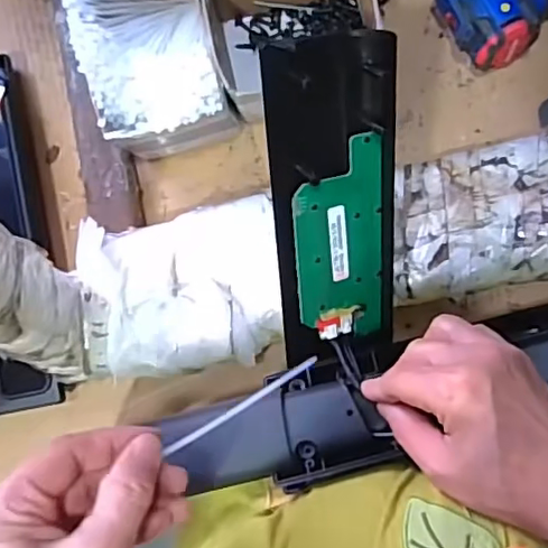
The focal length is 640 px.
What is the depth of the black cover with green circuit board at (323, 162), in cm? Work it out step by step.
Opposite edges: (327, 33), (327, 361)
True span ≈ 18.5 cm
Apparent span = 361 − 33 = 328 px
Depth = focal length × true span ÷ apparent span = 640 × 18.5 ÷ 328 = 36.1 cm
